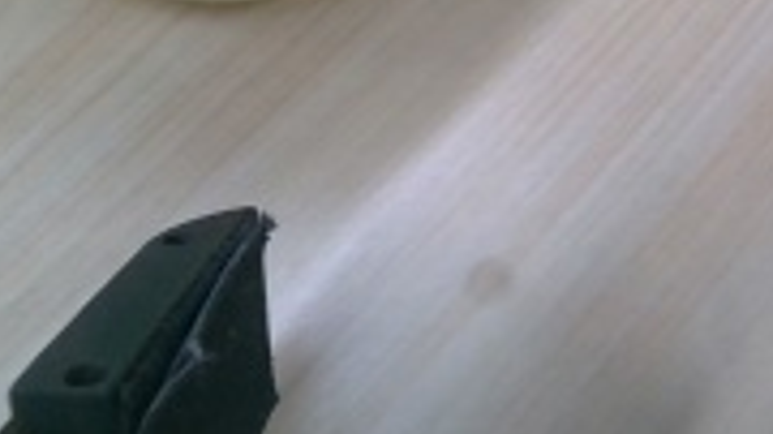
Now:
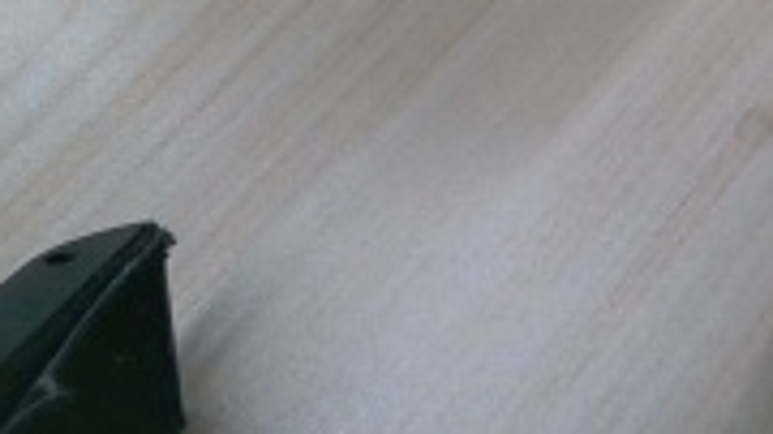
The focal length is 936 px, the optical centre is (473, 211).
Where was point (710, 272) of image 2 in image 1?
[420, 426]
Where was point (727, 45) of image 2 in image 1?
[475, 190]
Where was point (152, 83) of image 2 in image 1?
out of view
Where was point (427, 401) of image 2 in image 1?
out of view
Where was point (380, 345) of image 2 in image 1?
out of view
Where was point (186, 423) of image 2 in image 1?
on the gripper
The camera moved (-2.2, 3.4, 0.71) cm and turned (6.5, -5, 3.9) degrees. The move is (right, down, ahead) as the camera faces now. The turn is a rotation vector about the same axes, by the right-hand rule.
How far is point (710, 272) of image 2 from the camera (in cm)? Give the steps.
Match in image 1: (420, 426)
Lens distortion: small
Corrected for the turn = (420, 426) rotated by (-6.5, 5, -3.9) degrees = (520, 542)
Parallax in y = 542 - 272 = 270 px
Pixels from centre = 542 - 211 = 331 px
Depth = (focal length * move down - pixels from centre * move ahead) / parallax = (936 * 3.4 - 331 * 0.71) / 270 = (3182.4 - 235.01) / 270 = 2947.39 / 270 = 10.9 cm
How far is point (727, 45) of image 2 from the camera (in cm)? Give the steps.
Match in image 1: (475, 190)
Lens distortion: small
Corrected for the turn = (475, 190) rotated by (-6.5, 5, -3.9) degrees = (559, 294)
Parallax in y = 294 - 45 = 249 px
Pixels from centre = 294 - 211 = 83 px
Depth = (focal length * move down - pixels from centre * move ahead) / parallax = (936 * 3.4 - 83 * 0.71) / 249 = (3182.4 - 58.93) / 249 = 3123.47 / 249 = 12.5 cm
